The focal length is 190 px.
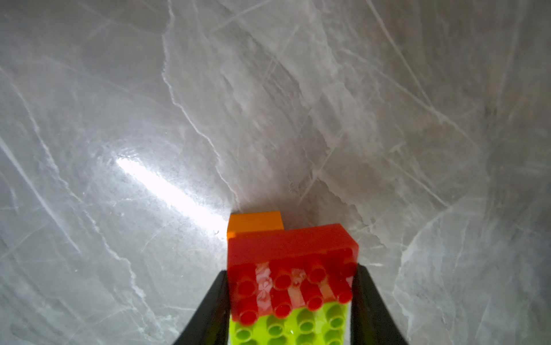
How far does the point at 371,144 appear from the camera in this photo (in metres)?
0.120

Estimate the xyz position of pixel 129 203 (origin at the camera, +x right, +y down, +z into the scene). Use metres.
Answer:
(-0.085, 0.017, 0.114)

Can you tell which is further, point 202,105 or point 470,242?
point 470,242

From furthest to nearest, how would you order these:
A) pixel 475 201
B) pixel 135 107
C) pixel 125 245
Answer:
pixel 475 201
pixel 125 245
pixel 135 107

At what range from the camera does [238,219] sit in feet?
0.383

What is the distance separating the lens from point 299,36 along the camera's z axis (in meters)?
0.099

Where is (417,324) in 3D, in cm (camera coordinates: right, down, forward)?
(13.0, 12.9, 17.5)

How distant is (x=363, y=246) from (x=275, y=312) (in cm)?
8.5

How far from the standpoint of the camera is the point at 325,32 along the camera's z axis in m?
0.099

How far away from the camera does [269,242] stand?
96 mm

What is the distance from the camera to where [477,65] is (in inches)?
4.44

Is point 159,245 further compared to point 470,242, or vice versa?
point 470,242

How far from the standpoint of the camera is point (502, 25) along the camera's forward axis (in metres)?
0.108

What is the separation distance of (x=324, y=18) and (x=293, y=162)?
0.233 ft

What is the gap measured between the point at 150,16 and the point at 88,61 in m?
0.036

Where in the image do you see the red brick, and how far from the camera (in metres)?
[292, 248], 0.092 metres

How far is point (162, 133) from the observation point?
0.105m

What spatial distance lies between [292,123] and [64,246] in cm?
15.4
